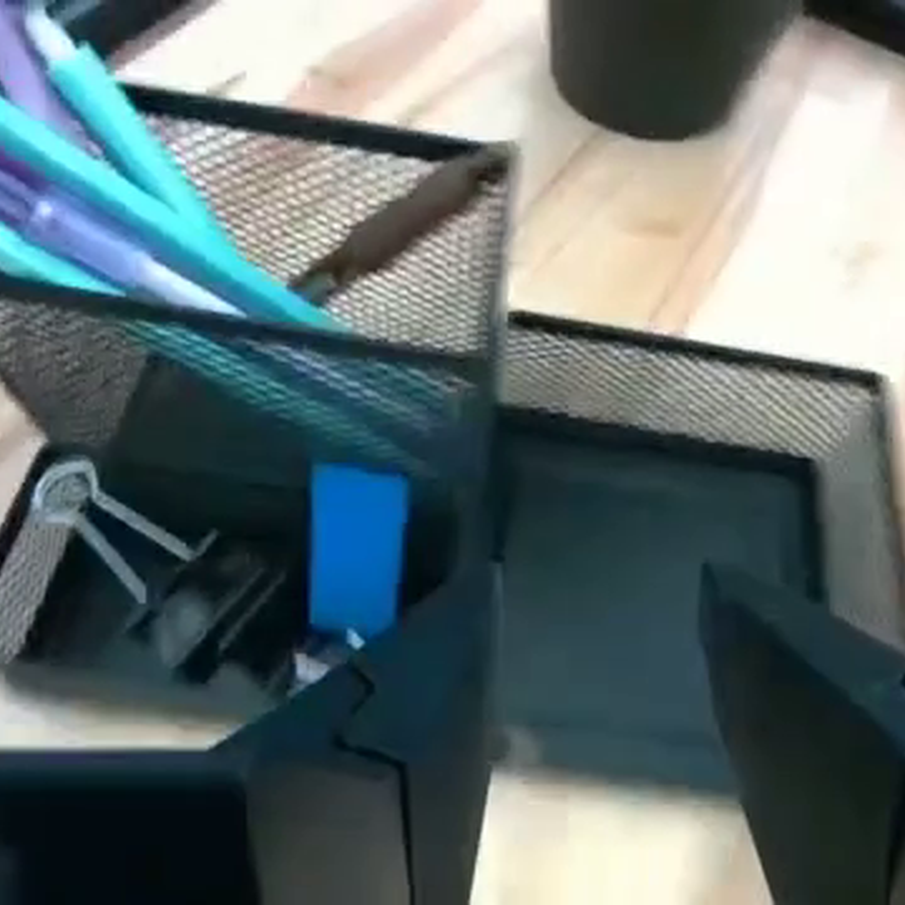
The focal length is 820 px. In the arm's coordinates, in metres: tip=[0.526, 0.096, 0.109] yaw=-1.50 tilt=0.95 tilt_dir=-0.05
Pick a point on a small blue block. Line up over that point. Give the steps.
Small blue block: pixel (358, 499)
Where the gripper would land: (507, 784)
Gap right in the image ~ -0.040 m
Gap up in the image ~ 0.048 m
Image right, in the arm's axes = (cos(yaw), sin(yaw)) = (cos(-1.50), sin(-1.50)) = (0.071, -0.997)
Image up, in the arm's axes = (-sin(yaw), cos(yaw)) = (0.997, 0.071)
Move = gap right * image right + gap up * image up = -0.040 * (0.071, -0.997) + 0.048 * (0.997, 0.071) = (0.045, 0.043) m
Goal = tip + move = (0.526, 0.096) + (0.045, 0.043) = (0.571, 0.139) m
Length of the move = sqrt(0.045**2 + 0.043**2) = 0.062 m
Lined up before moving (within 0.02 m)? 0.062 >= 0.02, so no
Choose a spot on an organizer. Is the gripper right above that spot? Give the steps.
Organizer: pixel (692, 453)
Where the gripper would land: (507, 784)
Gap right in the image ~ 0.052 m
Gap up in the image ~ 0.092 m
Image right, in the arm's axes = (cos(yaw), sin(yaw)) = (cos(-1.50), sin(-1.50)) = (0.071, -0.997)
Image up, in the arm's axes = (-sin(yaw), cos(yaw)) = (0.997, 0.071)
Move = gap right * image right + gap up * image up = 0.052 * (0.071, -0.997) + 0.092 * (0.997, 0.071) = (0.095, -0.045) m
Goal = tip + move = (0.526, 0.096) + (0.095, -0.045) = (0.621, 0.051) m
Length of the move = sqrt(0.095**2 + (-0.045)**2) = 0.105 m
Lined up (within 0.02 m)? 0.105 >= 0.02, so no
